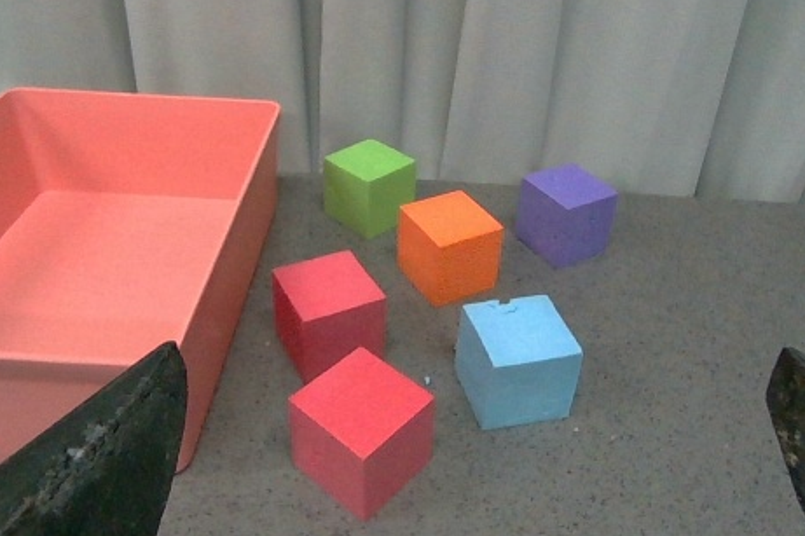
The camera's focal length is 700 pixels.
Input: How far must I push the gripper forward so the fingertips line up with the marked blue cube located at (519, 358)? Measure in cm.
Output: The marked blue cube located at (519, 358) is 24.9 centimeters ahead.
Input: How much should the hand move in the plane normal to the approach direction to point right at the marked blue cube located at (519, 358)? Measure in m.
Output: To line the gripper up with the marked blue cube located at (519, 358) in its own frame, it should move 0.057 meters to the right and 0.203 meters down.
